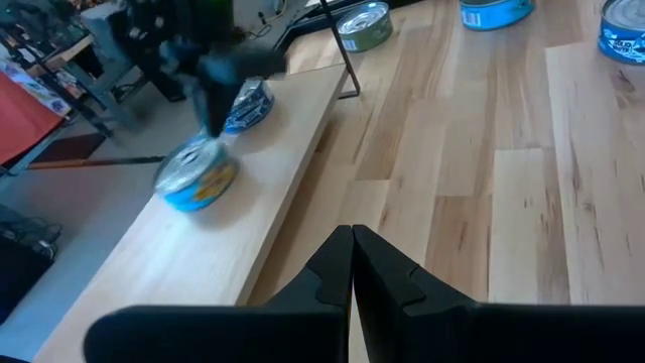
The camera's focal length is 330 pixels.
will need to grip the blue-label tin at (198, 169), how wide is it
about 7.6 cm
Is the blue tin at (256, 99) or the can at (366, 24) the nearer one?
the blue tin
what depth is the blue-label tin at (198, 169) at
about 31.6 cm
